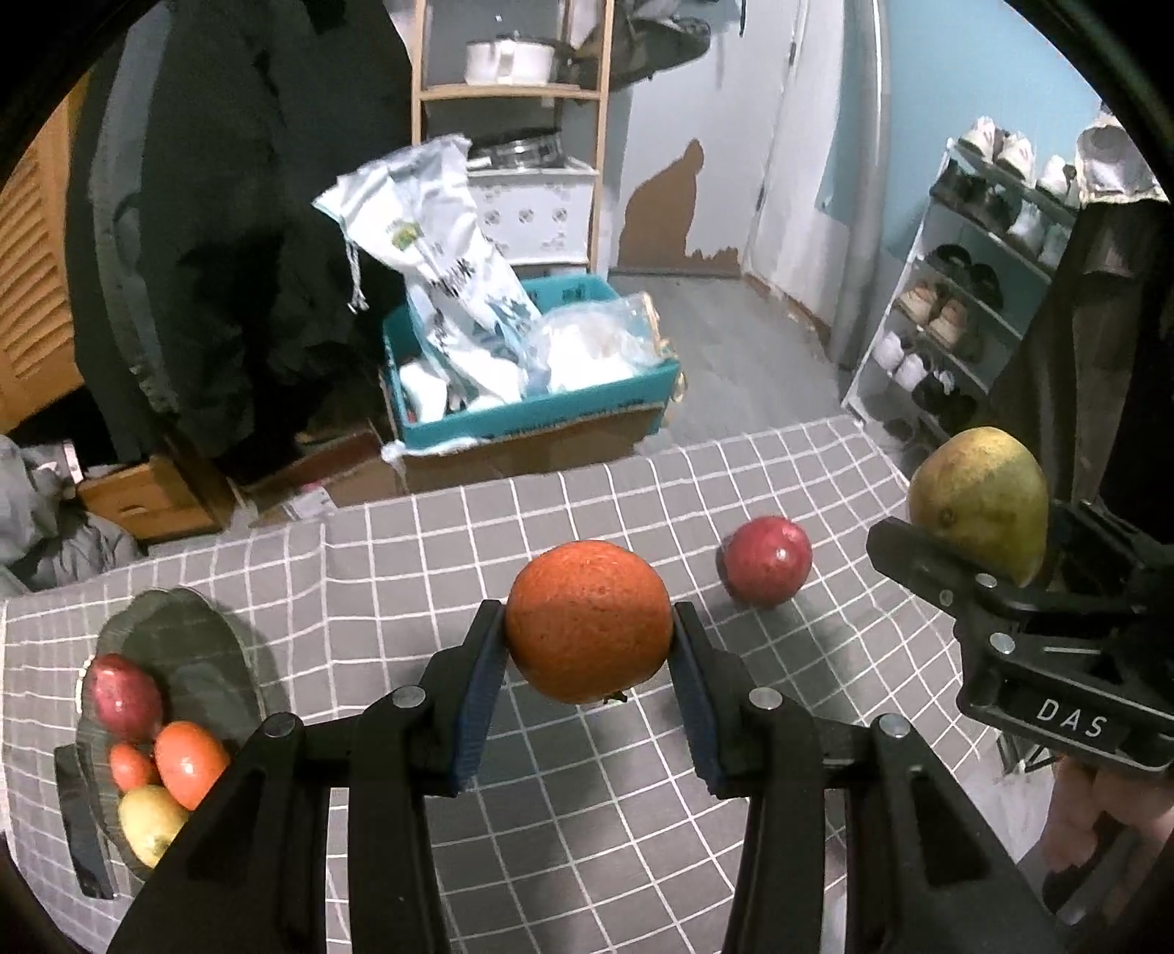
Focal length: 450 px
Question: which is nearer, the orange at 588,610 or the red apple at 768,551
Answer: The orange, I think.

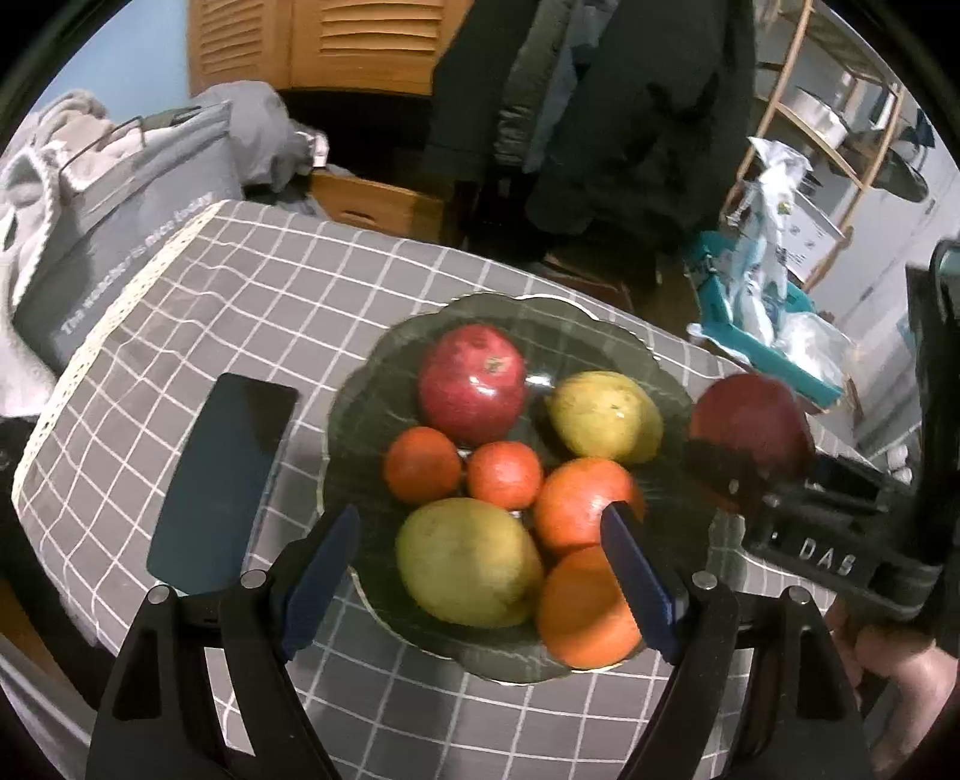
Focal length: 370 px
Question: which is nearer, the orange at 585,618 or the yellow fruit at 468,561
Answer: The orange, I think.

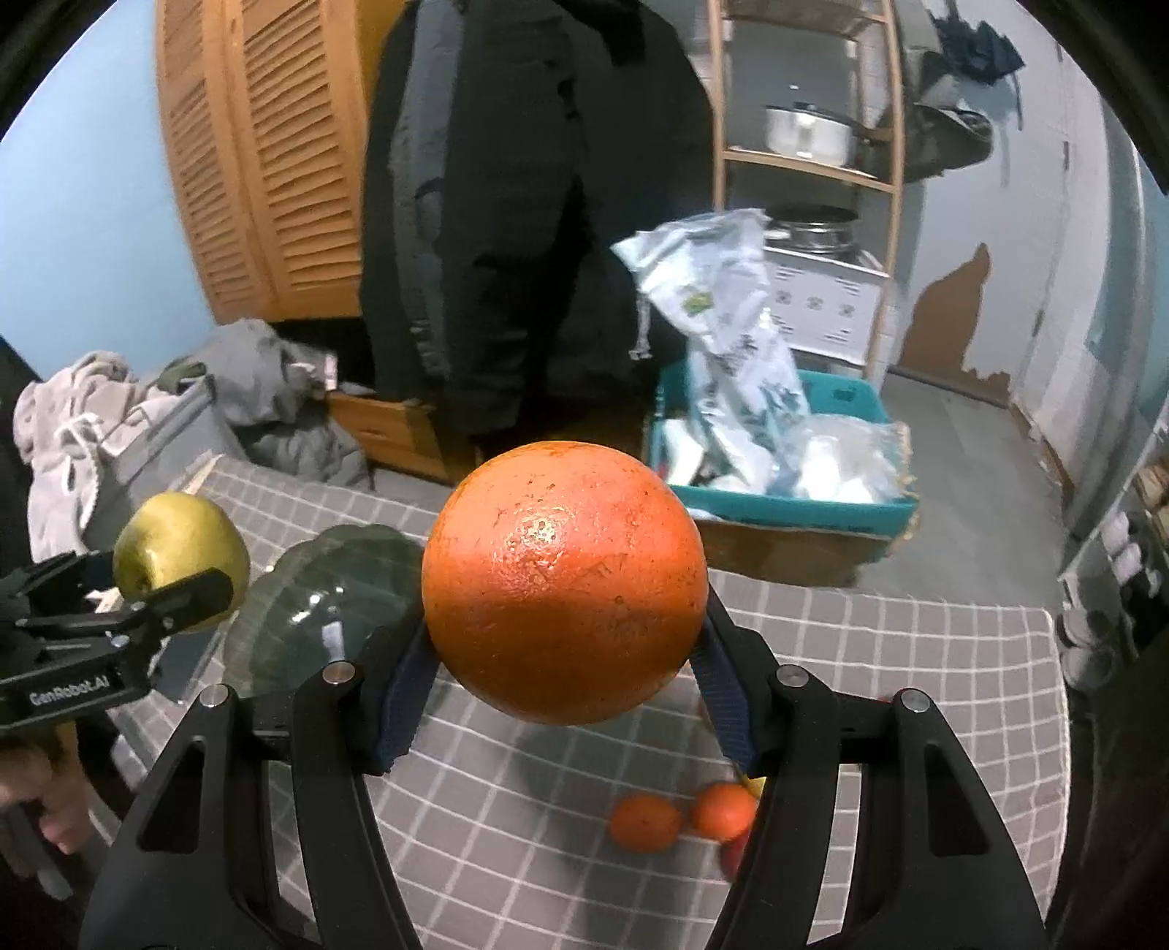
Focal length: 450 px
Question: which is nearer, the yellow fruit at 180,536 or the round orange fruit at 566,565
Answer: The round orange fruit, I think.

